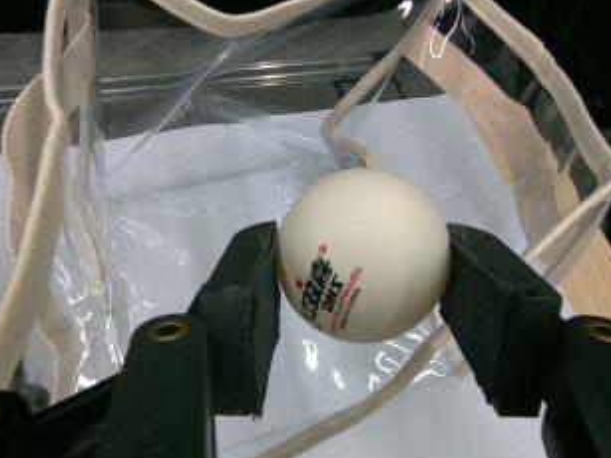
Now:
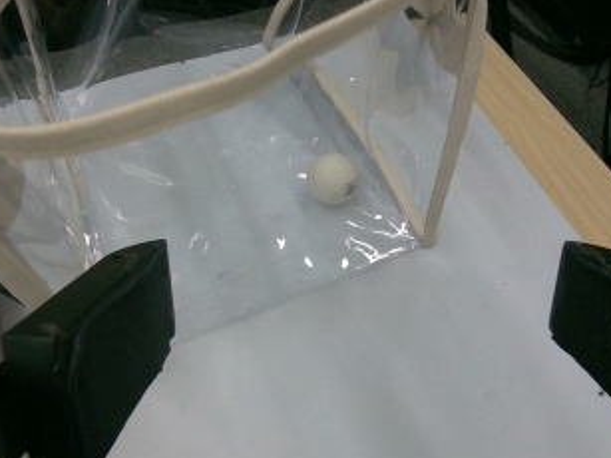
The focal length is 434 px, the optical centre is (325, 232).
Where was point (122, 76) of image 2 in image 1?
[162, 133]
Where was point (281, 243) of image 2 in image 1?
[311, 353]
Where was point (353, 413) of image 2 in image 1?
out of view
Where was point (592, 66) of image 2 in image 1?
[608, 129]
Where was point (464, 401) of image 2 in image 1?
out of view
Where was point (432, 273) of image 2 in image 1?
[462, 407]
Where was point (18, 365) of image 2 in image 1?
on the gripper
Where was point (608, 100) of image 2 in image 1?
out of view
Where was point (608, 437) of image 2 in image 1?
out of view
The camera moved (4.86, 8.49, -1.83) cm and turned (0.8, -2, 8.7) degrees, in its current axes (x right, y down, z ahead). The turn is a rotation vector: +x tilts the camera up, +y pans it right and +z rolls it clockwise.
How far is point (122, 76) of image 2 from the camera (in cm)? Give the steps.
Match in image 1: (162, 133)
Lens distortion: small
Without the rotation = (162, 133) rotated by (-0.8, 2, -8.7) degrees = (167, 165)
Parallax in y = 165 - 76 = 89 px
Pixels from centre = 165 - 232 = -67 px
Depth = (focal length * move down - pixels from centre * move ahead) / parallax = (434 * 8.49 - (-67) * (-1.83)) / 89 = (3684.66 - 122.61) / 89 = 3562.05 / 89 = 40.0 cm
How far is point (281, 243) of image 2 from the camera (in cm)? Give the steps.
Match in image 1: (311, 353)
Lens distortion: small
Without the rotation = (311, 353) rotated by (-0.8, 2, -8.7) degrees = (345, 359)
Parallax in y = 359 - 243 = 116 px
Pixels from centre = 359 - 232 = 127 px
Depth = (focal length * move down - pixels from centre * move ahead) / parallax = (434 * 8.49 - 127 * (-1.83)) / 116 = (3684.66 - (-232.41)) / 116 = 3917.07 / 116 = 33.8 cm
